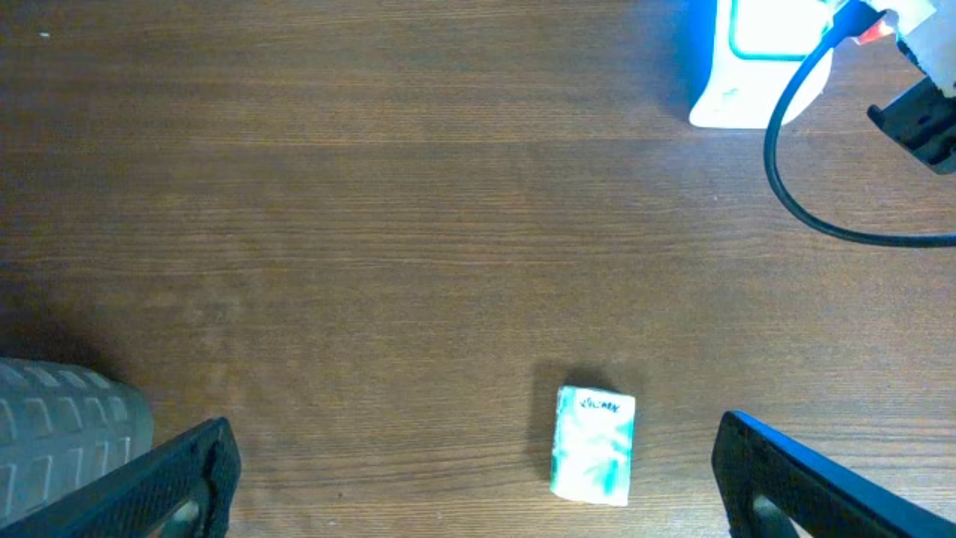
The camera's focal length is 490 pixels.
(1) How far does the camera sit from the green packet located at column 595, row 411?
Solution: around 34.6 centimetres
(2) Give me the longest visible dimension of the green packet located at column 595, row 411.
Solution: around 7.6 centimetres
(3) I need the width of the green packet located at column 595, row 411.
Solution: around 5.3 centimetres
